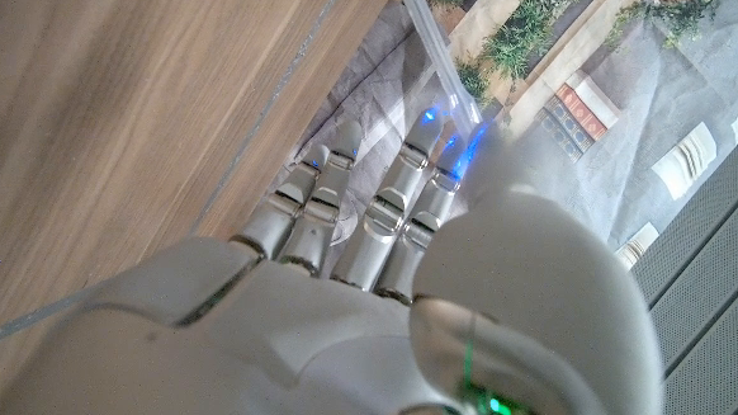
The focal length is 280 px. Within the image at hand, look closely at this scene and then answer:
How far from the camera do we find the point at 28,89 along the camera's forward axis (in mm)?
143

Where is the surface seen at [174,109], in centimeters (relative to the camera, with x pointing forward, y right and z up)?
(24.2, -16.6, 7.7)

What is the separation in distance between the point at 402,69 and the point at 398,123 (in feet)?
0.369

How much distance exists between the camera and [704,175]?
2.195 feet

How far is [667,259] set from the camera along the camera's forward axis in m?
1.256

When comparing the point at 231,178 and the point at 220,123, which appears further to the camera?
the point at 231,178

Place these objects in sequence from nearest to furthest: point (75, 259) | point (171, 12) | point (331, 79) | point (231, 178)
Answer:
point (171, 12)
point (75, 259)
point (231, 178)
point (331, 79)

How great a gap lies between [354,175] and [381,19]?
32.3 centimetres

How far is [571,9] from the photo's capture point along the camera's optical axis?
2.051 feet

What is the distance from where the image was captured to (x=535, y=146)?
656 mm

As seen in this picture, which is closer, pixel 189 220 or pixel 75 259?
pixel 75 259

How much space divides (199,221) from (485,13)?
2.220ft

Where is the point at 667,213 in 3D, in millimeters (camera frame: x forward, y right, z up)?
(678, 707, -14)

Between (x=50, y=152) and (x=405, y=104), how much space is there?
1.992 feet

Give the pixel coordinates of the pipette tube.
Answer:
(431, 37)

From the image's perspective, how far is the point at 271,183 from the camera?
66.8 centimetres

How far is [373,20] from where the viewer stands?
2.022 ft

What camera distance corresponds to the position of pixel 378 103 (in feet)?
2.176
